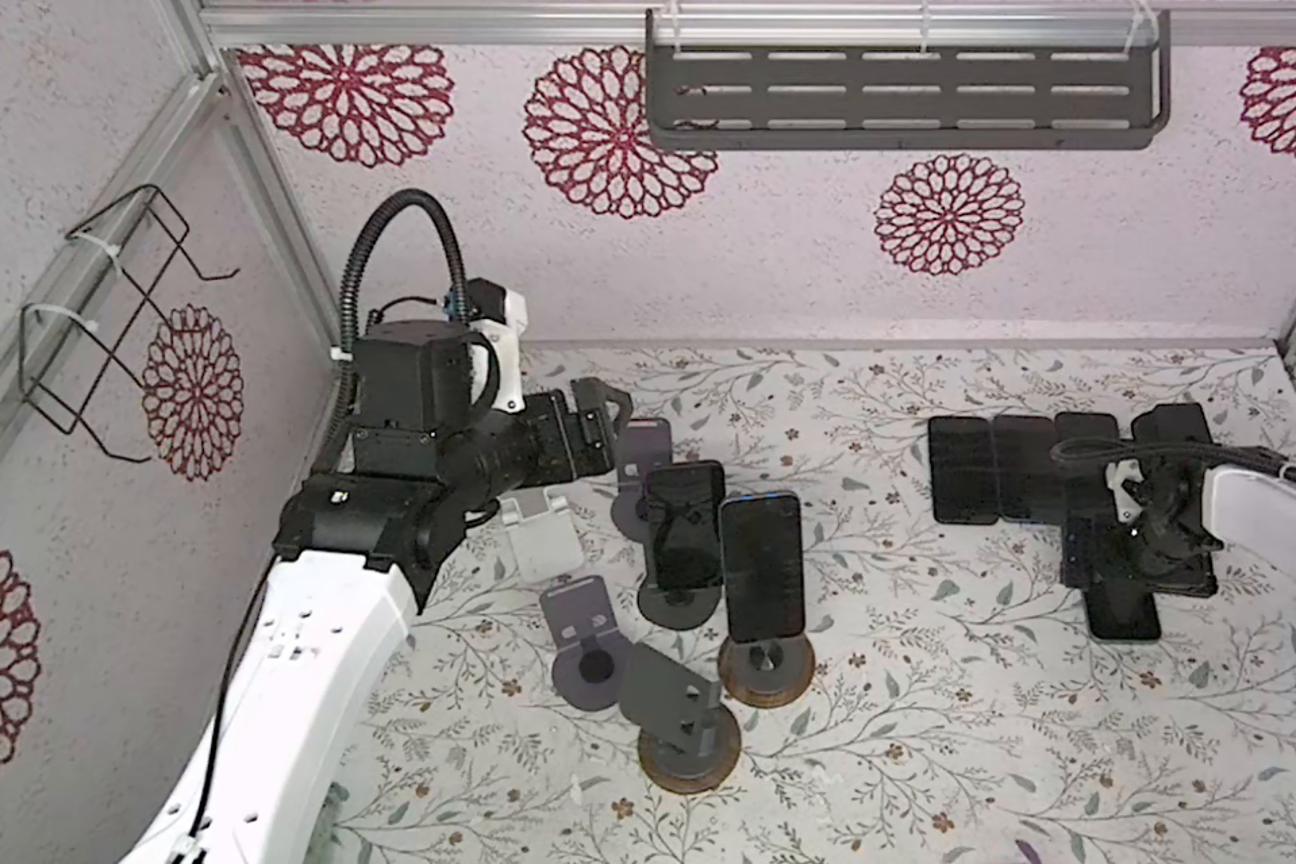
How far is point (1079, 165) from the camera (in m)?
1.101
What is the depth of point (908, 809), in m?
0.880
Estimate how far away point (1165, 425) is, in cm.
84.6
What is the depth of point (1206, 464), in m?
0.745
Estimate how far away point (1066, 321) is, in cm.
126.6
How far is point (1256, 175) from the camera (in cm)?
110.9
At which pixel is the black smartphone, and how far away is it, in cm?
(964, 484), 110.2 cm
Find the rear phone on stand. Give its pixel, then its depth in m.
(685, 503), 1.069 m
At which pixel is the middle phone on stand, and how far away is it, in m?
(766, 565), 0.878 m
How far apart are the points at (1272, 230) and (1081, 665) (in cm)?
57.1
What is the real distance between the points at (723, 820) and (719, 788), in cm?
2.7
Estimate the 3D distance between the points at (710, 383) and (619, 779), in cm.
48.8
